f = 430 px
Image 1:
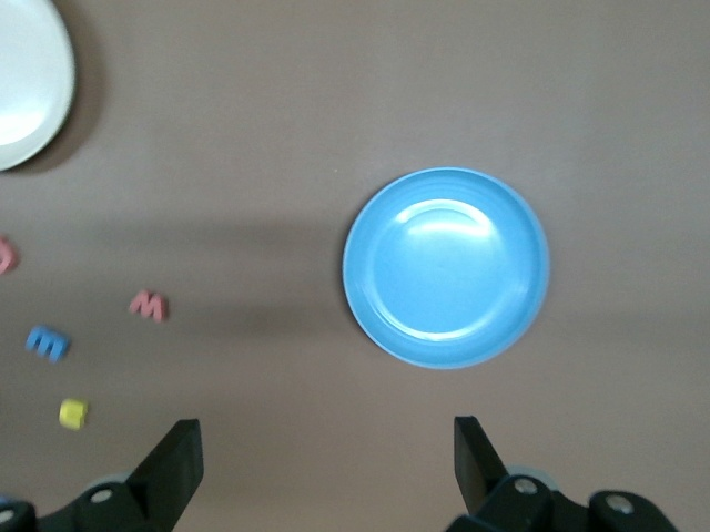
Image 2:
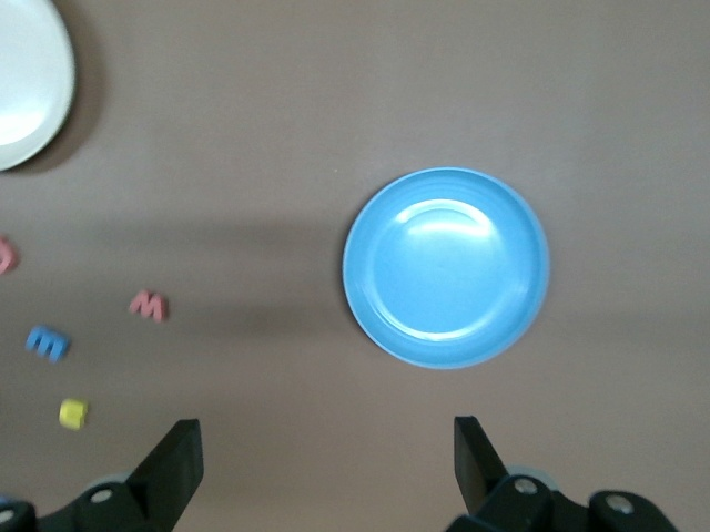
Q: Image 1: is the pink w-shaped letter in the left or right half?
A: left
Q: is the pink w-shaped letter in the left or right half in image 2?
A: left
